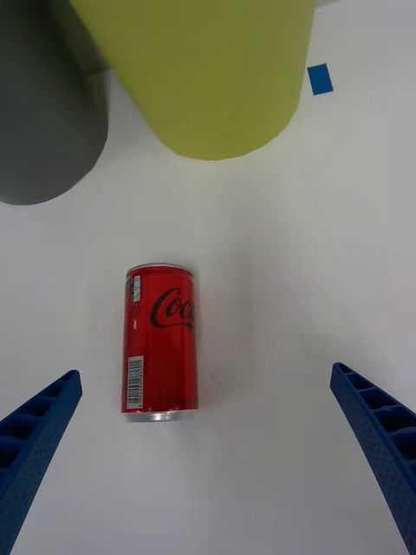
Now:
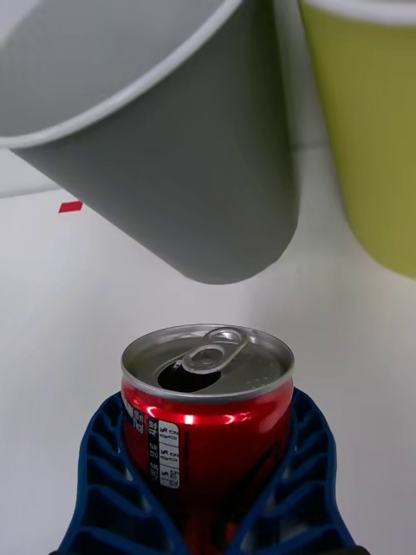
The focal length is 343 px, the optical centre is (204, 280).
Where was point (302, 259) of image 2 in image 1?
[113, 164]
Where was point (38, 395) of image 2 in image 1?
out of view
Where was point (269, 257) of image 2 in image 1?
[80, 165]
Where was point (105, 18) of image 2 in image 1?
out of view
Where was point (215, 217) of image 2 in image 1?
out of view
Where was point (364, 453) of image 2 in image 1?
hidden
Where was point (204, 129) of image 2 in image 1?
out of view
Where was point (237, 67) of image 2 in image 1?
out of view
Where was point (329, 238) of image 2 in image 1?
[136, 142]
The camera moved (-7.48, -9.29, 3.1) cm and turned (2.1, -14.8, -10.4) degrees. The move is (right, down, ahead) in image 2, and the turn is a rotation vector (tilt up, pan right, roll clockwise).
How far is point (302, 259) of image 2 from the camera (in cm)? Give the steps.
Same point in image 1: (113, 164)
Lens distortion: small
Without the rotation = (113, 164) rotated by (-2.1, 14.8, 10.4) degrees = (224, 175)
Parallax in y = 175 − 259 = -84 px
Pixels from centre = 175 − 280 = -105 px
Depth = (focal length × move down − pixels from centre × move ahead) / parallax = (343 × (-9.29) − (-105) × 3.1) / (-84) = (-3186.47 − (-325.5)) / (-84) = -2860.97 / (-84) = 34.1 cm
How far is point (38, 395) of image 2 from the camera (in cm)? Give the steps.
Same point in image 1: out of view, so can't triangulate
Depth by eye ≈ 38.2 cm
